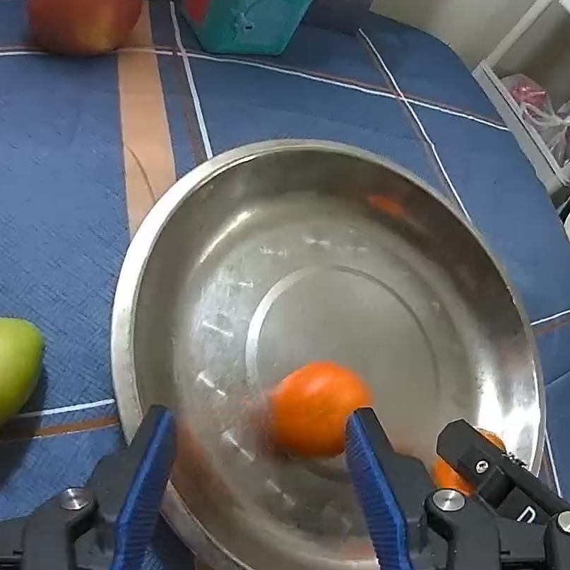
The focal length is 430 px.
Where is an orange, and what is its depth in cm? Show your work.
Location: (313, 402)
Edge pixels: (289, 451), (341, 366)
Apparent size = √((341 − 289)² + (451 − 366)²) = 100 px
Actual size ≈ 4.0 cm
Depth = focal length × actual size / apparent size = 430 × 4.0 / 100 = 17.2 cm
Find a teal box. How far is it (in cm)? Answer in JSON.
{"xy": [246, 0], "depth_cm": 23.4}
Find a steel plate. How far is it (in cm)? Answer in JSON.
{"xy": [285, 255], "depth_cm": 22.0}
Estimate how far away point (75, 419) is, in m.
0.153
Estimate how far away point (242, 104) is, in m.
0.253
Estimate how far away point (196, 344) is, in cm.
18.4
